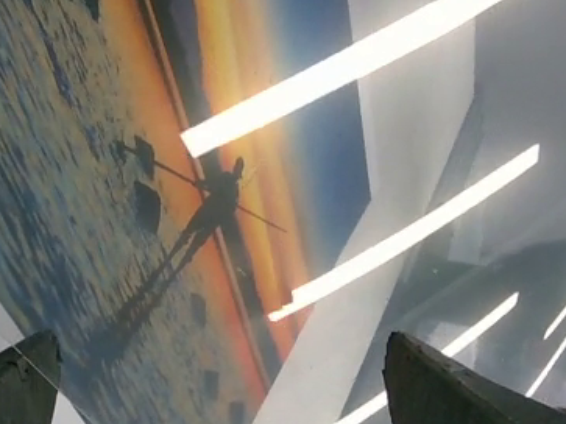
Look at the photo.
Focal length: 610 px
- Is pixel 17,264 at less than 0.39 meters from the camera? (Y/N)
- Y
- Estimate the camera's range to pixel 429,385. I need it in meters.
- 0.115 meters.
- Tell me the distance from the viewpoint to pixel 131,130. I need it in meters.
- Approximately 0.202 meters.
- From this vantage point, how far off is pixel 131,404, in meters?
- Looks like 0.219 meters.
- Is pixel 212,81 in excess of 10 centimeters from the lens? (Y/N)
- Y
